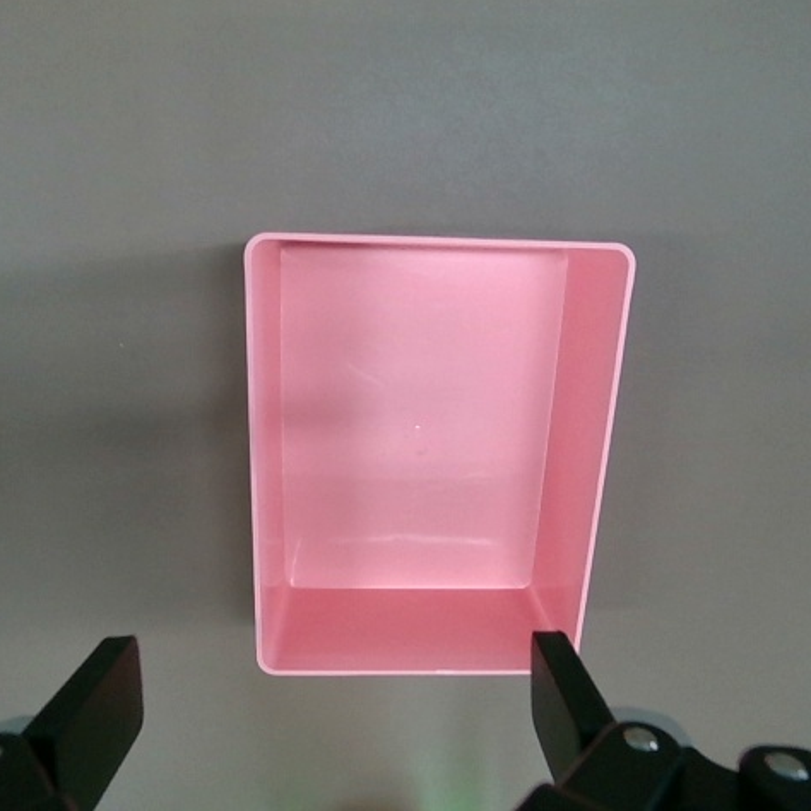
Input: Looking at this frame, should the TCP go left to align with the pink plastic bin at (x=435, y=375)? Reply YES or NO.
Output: NO
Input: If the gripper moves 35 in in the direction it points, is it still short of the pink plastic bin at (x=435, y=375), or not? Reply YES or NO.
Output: NO
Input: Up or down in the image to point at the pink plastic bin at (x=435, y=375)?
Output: Up
